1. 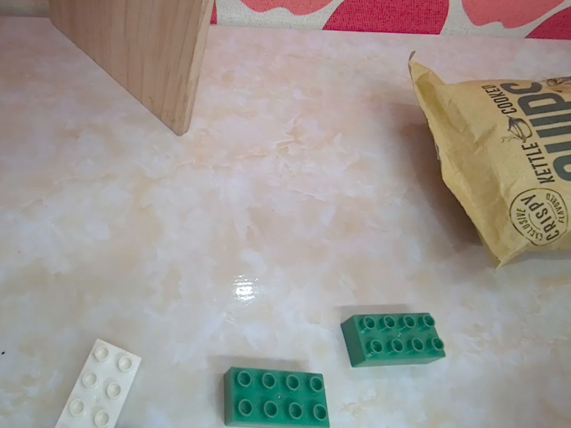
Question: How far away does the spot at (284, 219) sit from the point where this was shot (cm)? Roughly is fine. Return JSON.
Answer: {"value_cm": 35}

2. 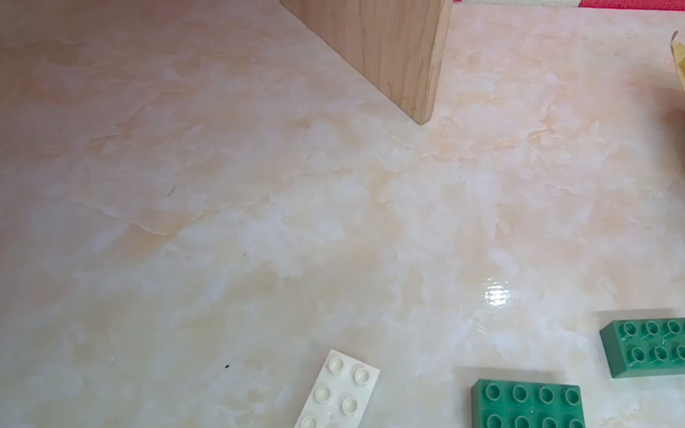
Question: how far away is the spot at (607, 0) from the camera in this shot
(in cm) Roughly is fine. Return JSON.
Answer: {"value_cm": 49}

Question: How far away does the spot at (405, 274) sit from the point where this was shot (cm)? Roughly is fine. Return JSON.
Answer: {"value_cm": 30}

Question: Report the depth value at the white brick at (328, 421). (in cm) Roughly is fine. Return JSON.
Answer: {"value_cm": 23}

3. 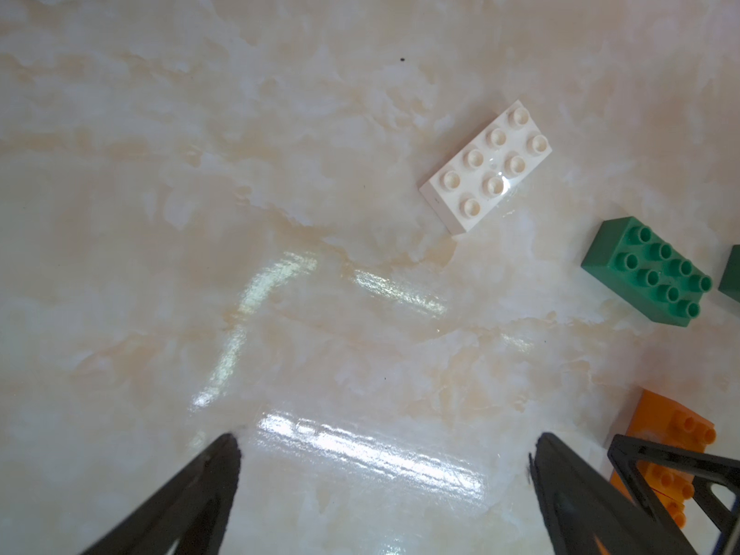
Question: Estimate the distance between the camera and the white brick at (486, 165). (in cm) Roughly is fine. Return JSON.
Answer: {"value_cm": 15}

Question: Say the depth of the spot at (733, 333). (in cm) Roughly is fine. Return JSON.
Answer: {"value_cm": 19}

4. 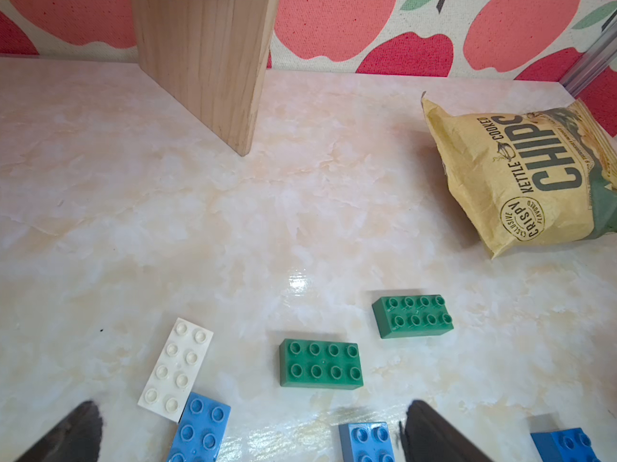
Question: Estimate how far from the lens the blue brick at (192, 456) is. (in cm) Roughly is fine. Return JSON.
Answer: {"value_cm": 20}

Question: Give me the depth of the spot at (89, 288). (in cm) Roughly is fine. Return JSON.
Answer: {"value_cm": 25}

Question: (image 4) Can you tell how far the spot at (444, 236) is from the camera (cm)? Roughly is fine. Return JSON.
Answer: {"value_cm": 40}

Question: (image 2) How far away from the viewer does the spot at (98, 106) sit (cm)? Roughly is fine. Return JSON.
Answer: {"value_cm": 39}

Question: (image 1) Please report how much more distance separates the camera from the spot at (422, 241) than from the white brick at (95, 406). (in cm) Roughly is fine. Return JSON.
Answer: {"value_cm": 19}

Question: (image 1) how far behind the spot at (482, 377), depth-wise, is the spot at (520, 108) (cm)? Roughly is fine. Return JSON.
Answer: {"value_cm": 8}

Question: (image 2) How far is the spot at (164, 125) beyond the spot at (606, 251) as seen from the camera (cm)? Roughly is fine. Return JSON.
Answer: {"value_cm": 8}

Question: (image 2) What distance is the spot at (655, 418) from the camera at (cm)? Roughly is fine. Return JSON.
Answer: {"value_cm": 23}

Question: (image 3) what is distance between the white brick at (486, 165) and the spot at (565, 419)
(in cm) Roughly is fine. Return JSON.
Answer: {"value_cm": 15}

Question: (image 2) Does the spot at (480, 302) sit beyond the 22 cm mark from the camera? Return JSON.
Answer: {"value": true}

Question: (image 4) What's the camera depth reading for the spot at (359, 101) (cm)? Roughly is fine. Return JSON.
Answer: {"value_cm": 51}

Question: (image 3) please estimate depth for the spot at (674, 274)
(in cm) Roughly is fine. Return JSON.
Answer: {"value_cm": 17}

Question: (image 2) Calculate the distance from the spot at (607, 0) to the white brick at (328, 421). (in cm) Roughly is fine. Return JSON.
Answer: {"value_cm": 56}

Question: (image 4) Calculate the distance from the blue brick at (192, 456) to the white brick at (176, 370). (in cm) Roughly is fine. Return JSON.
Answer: {"value_cm": 5}

